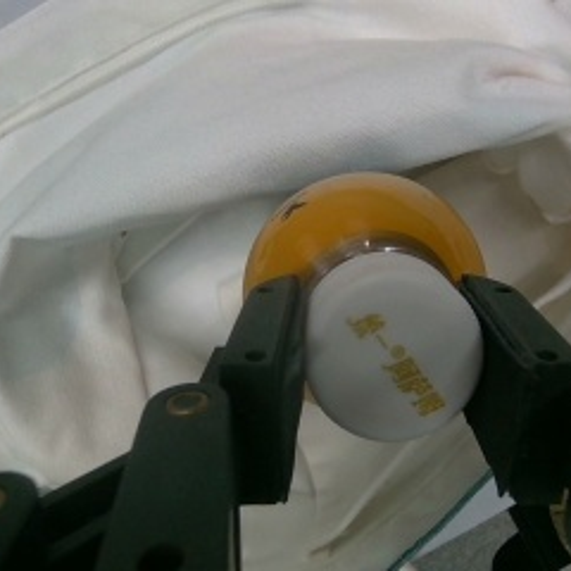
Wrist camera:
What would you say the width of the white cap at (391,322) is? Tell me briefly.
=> In reality, the white cap at (391,322) is 0.030 m wide.
